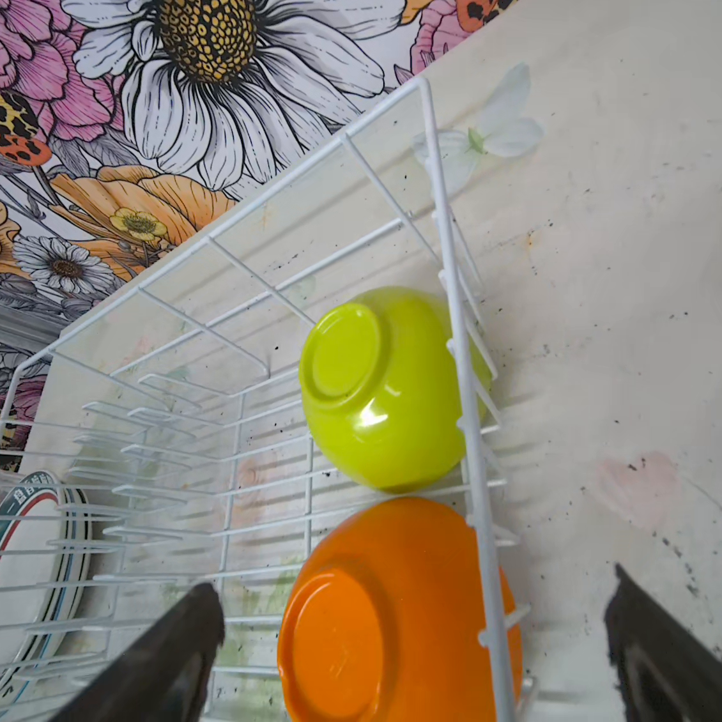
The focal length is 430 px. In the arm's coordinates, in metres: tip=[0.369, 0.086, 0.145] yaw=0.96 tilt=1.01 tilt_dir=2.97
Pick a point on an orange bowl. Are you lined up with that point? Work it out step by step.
Orange bowl: pixel (380, 653)
Going straight down, the gripper lands at: (573, 579)
Offset right in the picture: about -0.050 m
Offset up in the picture: about -0.021 m
Picture right, in the arm's axes = (cos(yaw), sin(yaw)) = (cos(0.96), sin(0.96)) = (0.574, 0.819)
Picture up, in the arm's axes = (-sin(yaw), cos(yaw)) = (-0.819, 0.574)
Move = offset right * picture right + offset up * picture up = -0.050 * (0.574, 0.819) + (-0.021) * (-0.819, 0.574) = (-0.012, -0.053) m
Goal = tip + move = (0.369, 0.086) + (-0.012, -0.053) = (0.357, 0.033) m
Length of the move = sqrt((-0.012)^2 + (-0.053)^2) = 0.054 m
Lined up (within 0.02 m)? 0.054 >= 0.02, so no
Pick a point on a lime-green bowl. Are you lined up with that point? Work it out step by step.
Lime-green bowl: pixel (380, 382)
Going straight down, the gripper lands at: (573, 579)
Offset right in the picture: about -0.055 m
Offset up in the picture: about 0.079 m
Picture right, in the arm's axes = (cos(yaw), sin(yaw)) = (cos(0.96), sin(0.96)) = (0.574, 0.819)
Picture up, in the arm's axes = (-sin(yaw), cos(yaw)) = (-0.819, 0.574)
Move = offset right * picture right + offset up * picture up = -0.055 * (0.574, 0.819) + 0.079 * (-0.819, 0.574) = (-0.096, 0.000) m
Goal = tip + move = (0.369, 0.086) + (-0.096, 0.000) = (0.273, 0.086) m
Length of the move = sqrt((-0.096)^2 + 0.000^2) = 0.096 m
Lined up (within 0.02 m)? 0.096 >= 0.02, so no
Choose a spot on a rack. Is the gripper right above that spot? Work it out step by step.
Rack: pixel (167, 427)
Going straight down, the gripper lands at: (573, 579)
Offset right in the picture: about -0.388 m
Offset up in the picture: about 0.127 m
Picture right, in the arm's axes = (cos(yaw), sin(yaw)) = (cos(0.96), sin(0.96)) = (0.574, 0.819)
Picture up, in the arm's axes = (-sin(yaw), cos(yaw)) = (-0.819, 0.574)
Move = offset right * picture right + offset up * picture up = -0.388 * (0.574, 0.819) + 0.127 * (-0.819, 0.574) = (-0.327, -0.245) m
Goal = tip + move = (0.369, 0.086) + (-0.327, -0.245) = (0.042, -0.159) m
Length of the move = sqrt((-0.327)^2 + (-0.245)^2) = 0.409 m
Lined up (within 0.02 m)? 0.409 >= 0.02, so no
